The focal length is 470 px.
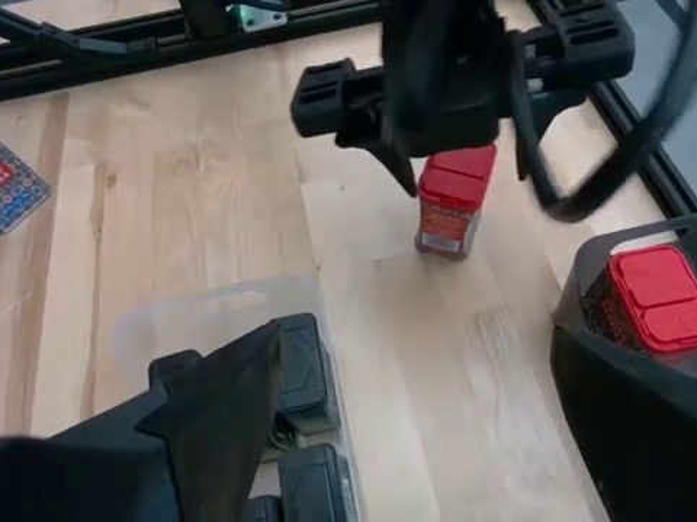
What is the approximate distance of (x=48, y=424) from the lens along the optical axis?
1.193 ft

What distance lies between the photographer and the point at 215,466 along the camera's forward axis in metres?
0.073

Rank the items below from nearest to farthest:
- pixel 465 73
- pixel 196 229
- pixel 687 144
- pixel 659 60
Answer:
1. pixel 465 73
2. pixel 196 229
3. pixel 687 144
4. pixel 659 60

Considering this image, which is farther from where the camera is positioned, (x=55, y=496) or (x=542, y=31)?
(x=542, y=31)

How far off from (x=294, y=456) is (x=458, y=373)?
147 mm

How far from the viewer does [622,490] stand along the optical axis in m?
0.078

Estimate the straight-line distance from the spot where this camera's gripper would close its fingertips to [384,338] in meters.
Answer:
0.260

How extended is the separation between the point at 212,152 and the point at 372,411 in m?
0.298

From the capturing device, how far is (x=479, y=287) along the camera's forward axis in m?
0.375

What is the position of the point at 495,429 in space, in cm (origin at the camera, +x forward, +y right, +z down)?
(32.3, 10.4, 11.9)

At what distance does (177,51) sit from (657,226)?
0.508 meters

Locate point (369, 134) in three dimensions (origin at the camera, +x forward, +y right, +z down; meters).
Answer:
(0.280, 0.013, -0.076)

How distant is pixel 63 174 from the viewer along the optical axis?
484mm

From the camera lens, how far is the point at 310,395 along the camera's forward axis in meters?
0.264

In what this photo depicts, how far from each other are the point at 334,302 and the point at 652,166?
11.74 inches

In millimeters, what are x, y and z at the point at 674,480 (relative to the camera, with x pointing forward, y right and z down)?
(66, 48, 32)

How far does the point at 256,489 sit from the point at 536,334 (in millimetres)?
232

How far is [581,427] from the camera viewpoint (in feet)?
0.296

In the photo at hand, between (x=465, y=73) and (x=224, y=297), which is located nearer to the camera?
(x=465, y=73)

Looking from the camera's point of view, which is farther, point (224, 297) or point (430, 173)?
point (224, 297)

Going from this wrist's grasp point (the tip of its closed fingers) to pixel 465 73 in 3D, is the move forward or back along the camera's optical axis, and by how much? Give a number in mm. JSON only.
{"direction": "forward", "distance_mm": 88}

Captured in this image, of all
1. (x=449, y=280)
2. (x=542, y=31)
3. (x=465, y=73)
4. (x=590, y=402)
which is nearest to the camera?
(x=590, y=402)

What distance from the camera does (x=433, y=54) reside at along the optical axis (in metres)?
0.195

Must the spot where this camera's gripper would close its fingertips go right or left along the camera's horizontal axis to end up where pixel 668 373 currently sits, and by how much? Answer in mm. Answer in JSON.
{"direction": "right", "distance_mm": 37}

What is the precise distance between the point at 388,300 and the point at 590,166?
0.227 m

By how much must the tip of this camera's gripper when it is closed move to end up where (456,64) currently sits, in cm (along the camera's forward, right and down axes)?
(9.0, 3.0, -10.3)

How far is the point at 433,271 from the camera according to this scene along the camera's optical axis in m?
0.387
